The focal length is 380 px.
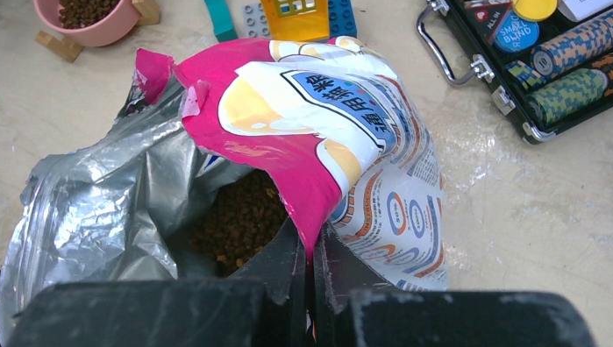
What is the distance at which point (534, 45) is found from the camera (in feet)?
1.394

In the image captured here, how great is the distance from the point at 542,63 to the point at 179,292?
19.07 inches

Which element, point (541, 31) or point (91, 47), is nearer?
point (541, 31)

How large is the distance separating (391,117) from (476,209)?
0.283 m

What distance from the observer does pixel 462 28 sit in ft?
1.396

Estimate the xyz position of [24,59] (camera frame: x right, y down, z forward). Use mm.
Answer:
(-384, -156, 519)

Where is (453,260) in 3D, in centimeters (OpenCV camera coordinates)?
(15.9, 9.4, 40.7)

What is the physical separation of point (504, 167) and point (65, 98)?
0.552 m

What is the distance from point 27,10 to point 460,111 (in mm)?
602

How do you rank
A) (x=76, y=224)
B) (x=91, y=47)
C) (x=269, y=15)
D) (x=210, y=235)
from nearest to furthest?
1. (x=76, y=224)
2. (x=210, y=235)
3. (x=269, y=15)
4. (x=91, y=47)

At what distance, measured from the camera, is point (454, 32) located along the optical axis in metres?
0.448

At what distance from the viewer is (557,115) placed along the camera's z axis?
386 mm

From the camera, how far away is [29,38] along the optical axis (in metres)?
0.525

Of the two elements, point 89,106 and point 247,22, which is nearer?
point 247,22

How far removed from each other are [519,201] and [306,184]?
379 mm

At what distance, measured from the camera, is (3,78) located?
516 millimetres

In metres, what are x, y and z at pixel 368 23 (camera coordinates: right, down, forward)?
(0.078, -0.189, 0.475)

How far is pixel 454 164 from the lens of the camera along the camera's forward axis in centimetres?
42.8

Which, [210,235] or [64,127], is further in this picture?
[64,127]

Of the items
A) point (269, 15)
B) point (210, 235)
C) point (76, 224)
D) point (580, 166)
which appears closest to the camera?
point (76, 224)

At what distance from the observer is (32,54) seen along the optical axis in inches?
20.45

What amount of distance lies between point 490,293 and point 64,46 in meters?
0.585

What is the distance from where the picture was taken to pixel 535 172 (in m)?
0.416
